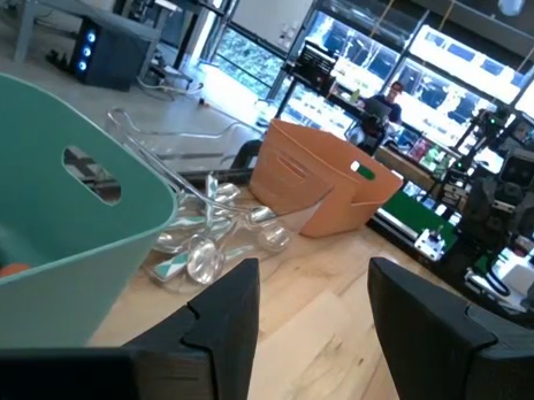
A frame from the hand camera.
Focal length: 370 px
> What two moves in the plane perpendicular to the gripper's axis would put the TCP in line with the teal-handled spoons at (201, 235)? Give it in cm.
10.0 cm left, 11.2 cm down
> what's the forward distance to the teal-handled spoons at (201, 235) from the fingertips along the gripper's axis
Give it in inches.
11.3 in
